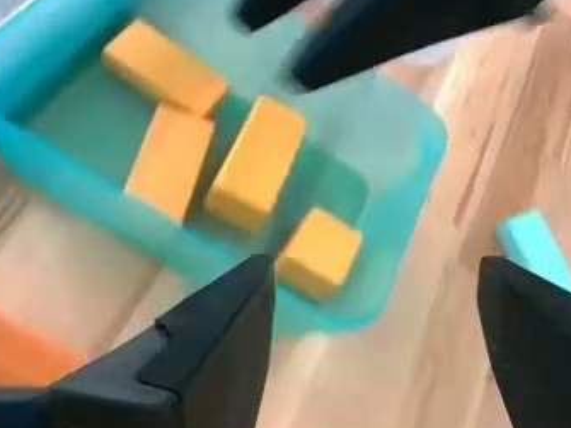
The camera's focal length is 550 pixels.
Determine whether the spot at 455,227 or the spot at 149,379 is closer to the camera. spot at 149,379
How far from the camera would you say the spot at 258,379 is? I need it in cm. 9
Is the spot at 496,157 more remote from the camera than the spot at 196,225? (yes/no) Yes.
What's the depth of the spot at 271,40 in this frame? I need it in cm. 30
How long would a straight line from the spot at 53,329 to the spot at 496,157 be? I need it in cm. 28
If I'm looking through this camera, how far away is the spot at 53,329? I need it in cm. 25
Report the point-to-point distance between the spot at 196,225 and the spot at 258,379. I need it in cm. 19
Checking: how far is the spot at 455,227 from the spot at 149,379? I need it in cm. 29
